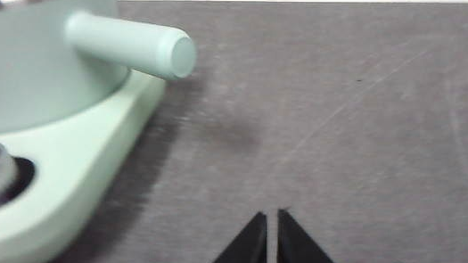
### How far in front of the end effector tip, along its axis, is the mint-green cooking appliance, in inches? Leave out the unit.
6.5

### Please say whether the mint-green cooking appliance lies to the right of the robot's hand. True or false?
False

